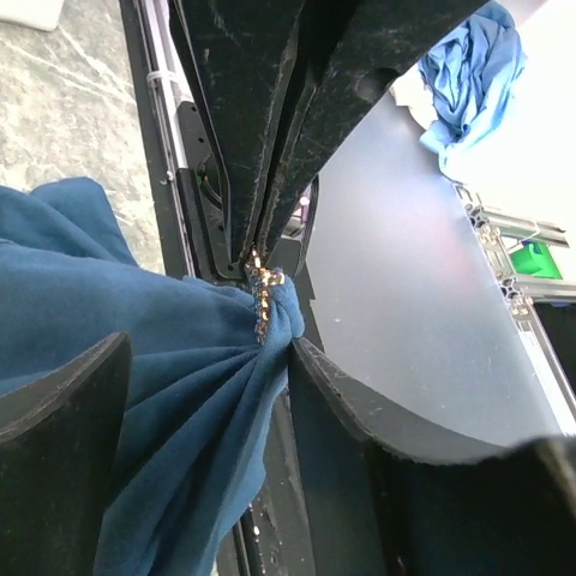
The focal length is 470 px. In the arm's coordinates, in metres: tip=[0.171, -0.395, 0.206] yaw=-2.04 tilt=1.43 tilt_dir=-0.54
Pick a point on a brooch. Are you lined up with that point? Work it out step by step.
Brooch: pixel (261, 279)
Spot straight below the gripper: (202, 350)
Offset right in the image ~ 0.004 m
Offset up in the image ~ 0.012 m
Image right, in the arm's axes = (cos(yaw), sin(yaw)) = (cos(-2.04), sin(-2.04)) = (-0.452, -0.892)
Image up, in the arm's axes = (-sin(yaw), cos(yaw)) = (0.892, -0.452)
Move = offset right * image right + offset up * image up = 0.004 * (-0.452, -0.892) + 0.012 * (0.892, -0.452) = (0.009, -0.009) m
Goal = tip + move = (0.171, -0.395) + (0.009, -0.009) = (0.180, -0.404) m
Distance to move = sqrt(0.009**2 + (-0.009)**2) = 0.013 m
Lined up (within 0.02 m)? 0.013 < 0.02, so yes
